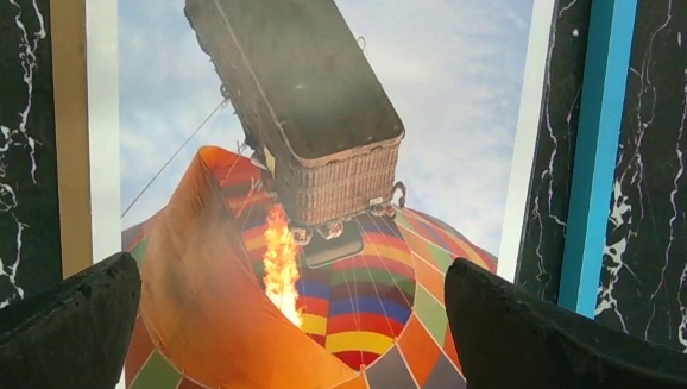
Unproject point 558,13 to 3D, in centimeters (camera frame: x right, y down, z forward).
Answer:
(15.0, -12.8, 37.6)

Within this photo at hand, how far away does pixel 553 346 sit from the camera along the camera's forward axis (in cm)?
8.9

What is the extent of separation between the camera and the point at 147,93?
0.916 feet

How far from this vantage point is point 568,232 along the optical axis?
1.381 ft

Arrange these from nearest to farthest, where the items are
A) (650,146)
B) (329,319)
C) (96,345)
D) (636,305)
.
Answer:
1. (96,345)
2. (329,319)
3. (650,146)
4. (636,305)

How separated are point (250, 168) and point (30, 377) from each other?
232 millimetres

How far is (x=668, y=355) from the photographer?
0.084 metres

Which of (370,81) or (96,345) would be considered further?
(370,81)

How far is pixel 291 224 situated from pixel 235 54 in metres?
0.110

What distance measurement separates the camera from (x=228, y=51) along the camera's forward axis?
29.1 centimetres

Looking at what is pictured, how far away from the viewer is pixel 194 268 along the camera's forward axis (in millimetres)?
310

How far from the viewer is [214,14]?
284mm

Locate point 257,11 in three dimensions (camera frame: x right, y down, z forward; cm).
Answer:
(-5.0, -10.5, 29.3)

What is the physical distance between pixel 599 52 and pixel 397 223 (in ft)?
0.631

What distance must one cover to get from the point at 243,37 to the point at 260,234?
0.392 feet

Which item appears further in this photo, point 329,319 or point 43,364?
point 329,319

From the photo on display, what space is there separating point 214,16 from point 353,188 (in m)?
0.136

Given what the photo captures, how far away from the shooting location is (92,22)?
261 mm

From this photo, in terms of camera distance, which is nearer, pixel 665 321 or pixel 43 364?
pixel 43 364

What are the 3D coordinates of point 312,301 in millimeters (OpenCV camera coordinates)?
(-22, 72, 345)

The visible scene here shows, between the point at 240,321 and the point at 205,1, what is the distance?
0.644ft

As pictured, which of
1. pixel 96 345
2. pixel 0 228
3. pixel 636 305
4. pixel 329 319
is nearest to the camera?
pixel 96 345

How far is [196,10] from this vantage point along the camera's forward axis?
0.280m
